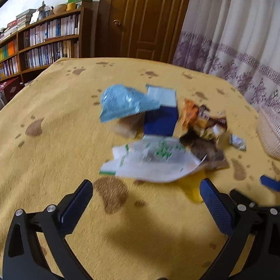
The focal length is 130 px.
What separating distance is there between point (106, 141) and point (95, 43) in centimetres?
133.7

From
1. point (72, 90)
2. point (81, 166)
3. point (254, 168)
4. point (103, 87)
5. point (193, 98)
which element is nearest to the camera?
point (81, 166)

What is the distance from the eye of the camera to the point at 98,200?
0.427 feet

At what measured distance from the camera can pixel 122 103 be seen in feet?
0.566

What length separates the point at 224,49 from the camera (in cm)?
50.5

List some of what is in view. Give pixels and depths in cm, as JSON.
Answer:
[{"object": "dark blue packet", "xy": [160, 120], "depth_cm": 19.6}, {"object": "light blue bag", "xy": [123, 103], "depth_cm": 17.3}]

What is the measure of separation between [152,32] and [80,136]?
1.295 meters

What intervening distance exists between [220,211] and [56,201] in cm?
15.9

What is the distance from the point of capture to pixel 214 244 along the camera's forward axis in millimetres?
102

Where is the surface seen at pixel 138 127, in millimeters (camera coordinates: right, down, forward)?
(-2, -18, 200)

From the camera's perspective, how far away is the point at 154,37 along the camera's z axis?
0.995 metres

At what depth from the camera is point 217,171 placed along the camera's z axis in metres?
0.174

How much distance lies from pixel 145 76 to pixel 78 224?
0.378 metres

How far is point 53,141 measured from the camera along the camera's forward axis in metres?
0.166

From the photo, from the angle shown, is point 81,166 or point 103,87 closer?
point 81,166

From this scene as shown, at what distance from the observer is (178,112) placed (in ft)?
0.664

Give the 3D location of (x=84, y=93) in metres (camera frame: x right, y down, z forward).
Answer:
(-0.118, -0.098, 0.254)

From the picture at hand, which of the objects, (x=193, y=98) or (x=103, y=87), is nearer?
(x=103, y=87)
